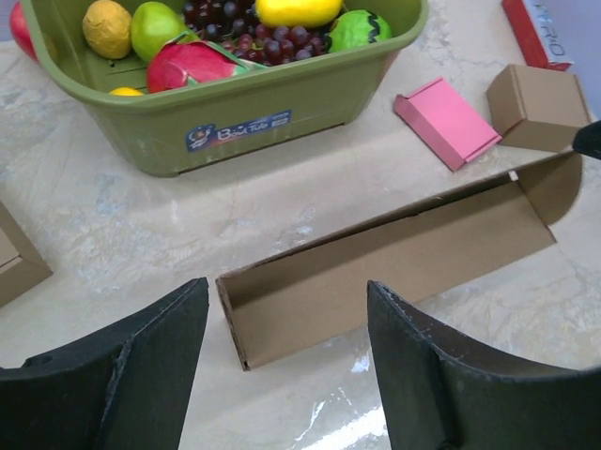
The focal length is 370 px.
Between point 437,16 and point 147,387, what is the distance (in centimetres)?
73.8

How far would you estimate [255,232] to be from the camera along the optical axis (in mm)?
440

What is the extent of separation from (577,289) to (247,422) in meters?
0.454

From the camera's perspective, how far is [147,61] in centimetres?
44.3

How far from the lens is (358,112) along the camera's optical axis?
48.5cm

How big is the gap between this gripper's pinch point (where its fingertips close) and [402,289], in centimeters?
12.9

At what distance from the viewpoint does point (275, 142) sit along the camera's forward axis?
0.463 m

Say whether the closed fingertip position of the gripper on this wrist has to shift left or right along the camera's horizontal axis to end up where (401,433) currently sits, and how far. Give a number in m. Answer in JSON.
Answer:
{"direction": "right", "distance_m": 0.034}

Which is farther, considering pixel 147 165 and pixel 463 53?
pixel 463 53

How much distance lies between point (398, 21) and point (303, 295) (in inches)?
14.09

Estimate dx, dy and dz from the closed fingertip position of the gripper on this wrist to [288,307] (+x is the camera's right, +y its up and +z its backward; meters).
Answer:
(-0.003, -0.027, -0.086)

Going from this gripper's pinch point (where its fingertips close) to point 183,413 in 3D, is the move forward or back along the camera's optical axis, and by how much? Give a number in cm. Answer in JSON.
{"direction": "back", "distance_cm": 3.0}

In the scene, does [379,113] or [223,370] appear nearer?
[223,370]

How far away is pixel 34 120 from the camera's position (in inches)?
17.55

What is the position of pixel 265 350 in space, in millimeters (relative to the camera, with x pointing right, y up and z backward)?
(-25, -75, -223)

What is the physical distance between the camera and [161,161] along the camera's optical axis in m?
0.393

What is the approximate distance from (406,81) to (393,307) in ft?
1.773

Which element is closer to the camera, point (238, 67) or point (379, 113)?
point (238, 67)

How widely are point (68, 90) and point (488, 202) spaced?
1.125 feet

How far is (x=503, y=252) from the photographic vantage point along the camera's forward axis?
10.90 inches

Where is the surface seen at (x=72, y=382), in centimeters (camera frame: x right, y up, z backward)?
(-4.0, -2.6, -6.1)

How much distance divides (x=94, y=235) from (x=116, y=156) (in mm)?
105

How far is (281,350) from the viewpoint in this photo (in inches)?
8.86

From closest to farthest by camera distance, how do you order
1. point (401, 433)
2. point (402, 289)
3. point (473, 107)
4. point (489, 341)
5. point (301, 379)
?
point (401, 433)
point (402, 289)
point (301, 379)
point (489, 341)
point (473, 107)

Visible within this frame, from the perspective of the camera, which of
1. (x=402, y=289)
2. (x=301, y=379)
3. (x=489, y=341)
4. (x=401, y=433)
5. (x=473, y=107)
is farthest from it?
(x=473, y=107)

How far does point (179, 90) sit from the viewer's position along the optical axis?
29.6 cm

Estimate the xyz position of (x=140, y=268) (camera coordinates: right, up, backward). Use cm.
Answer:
(-18.4, -4.5, -40.4)
